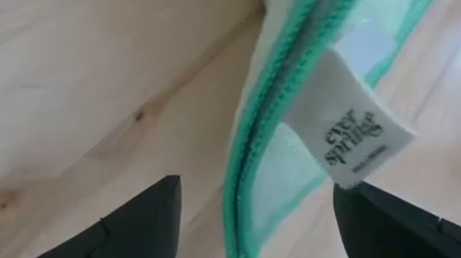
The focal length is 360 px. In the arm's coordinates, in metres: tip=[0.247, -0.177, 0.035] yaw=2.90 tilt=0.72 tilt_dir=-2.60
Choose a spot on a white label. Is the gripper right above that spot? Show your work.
White label: pixel (355, 135)
Going straight down, the gripper lands at: (193, 188)
Offset right in the picture ≈ 0.002 m
Offset up in the picture ≈ 0.014 m
Picture right, in the arm's axes = (cos(yaw), sin(yaw)) = (cos(2.90), sin(2.90)) = (-0.971, 0.239)
Picture up, in the arm's axes = (-sin(yaw), cos(yaw)) = (-0.239, -0.971)
Move = offset right * picture right + offset up * picture up = 0.002 * (-0.971, 0.239) + 0.014 * (-0.239, -0.971) = (-0.005, -0.013) m
Target = tip + move = (0.247, -0.177) + (-0.005, -0.013) = (0.242, -0.190) m
Length of the move = sqrt((-0.005)^2 + (-0.013)^2) = 0.014 m
Lined up (within 0.02 m)? 0.014 < 0.02, so yes
